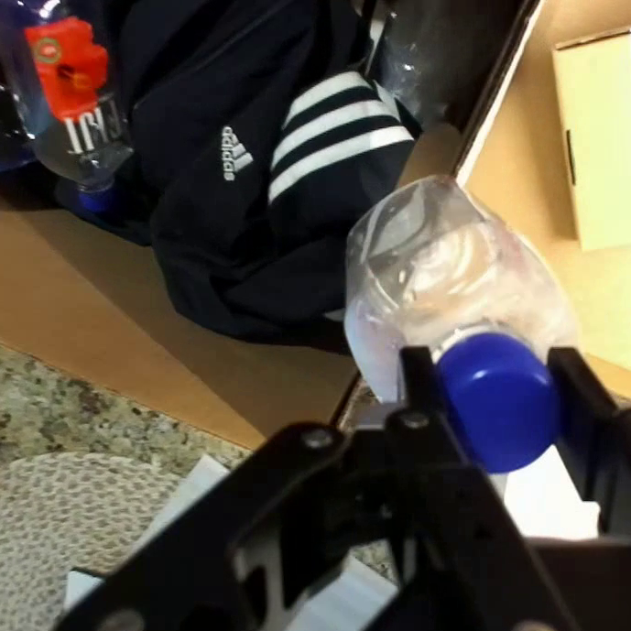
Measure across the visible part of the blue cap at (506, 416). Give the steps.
True span ≈ 3.2 cm
Endpoints: (481, 335), (522, 466)
Span in the image = sqrt((522 - 481)^2 + (466 - 335)^2) = 137 px
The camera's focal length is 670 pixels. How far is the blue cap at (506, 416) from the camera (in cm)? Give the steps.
Distance from the camera = focal length * true span / span in the image = 670 * 3.2 / 137 = 15.6 cm
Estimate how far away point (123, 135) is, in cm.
48.9
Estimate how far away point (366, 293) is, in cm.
19.5
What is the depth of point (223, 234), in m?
0.461
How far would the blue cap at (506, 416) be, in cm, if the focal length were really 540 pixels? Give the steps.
Distance from the camera = focal length * true span / span in the image = 540 * 3.2 / 137 = 12.6 cm
